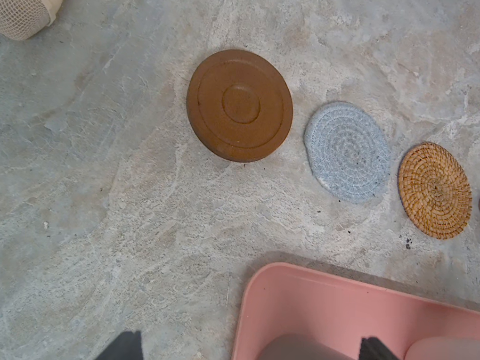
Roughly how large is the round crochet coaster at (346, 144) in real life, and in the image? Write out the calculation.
Actual size ≈ 10.6 cm
Edge pixels: (326, 104), (367, 199)
Apparent size = √((367 - 326)² + (199 - 104)²) = 103 px
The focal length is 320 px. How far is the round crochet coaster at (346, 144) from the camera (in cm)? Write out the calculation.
Distance = focal length × actual size / apparent size = 320 × 10.6 / 103 = 32.9 cm
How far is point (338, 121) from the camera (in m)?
0.349
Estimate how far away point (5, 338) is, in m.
0.222
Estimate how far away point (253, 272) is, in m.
0.286
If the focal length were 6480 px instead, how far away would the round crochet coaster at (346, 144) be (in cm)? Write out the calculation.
Distance = focal length × actual size / apparent size = 6480 × 10.6 / 103 = 666.9 cm
